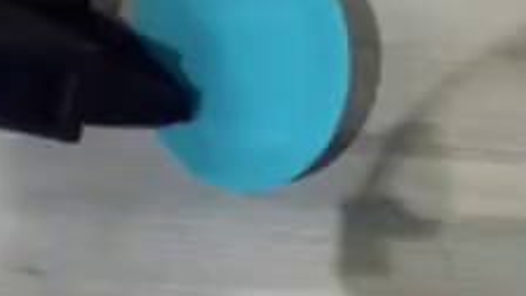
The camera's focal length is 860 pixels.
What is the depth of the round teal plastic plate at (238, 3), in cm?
39.0
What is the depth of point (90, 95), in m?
0.33
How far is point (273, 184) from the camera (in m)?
0.39
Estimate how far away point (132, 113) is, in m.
0.35
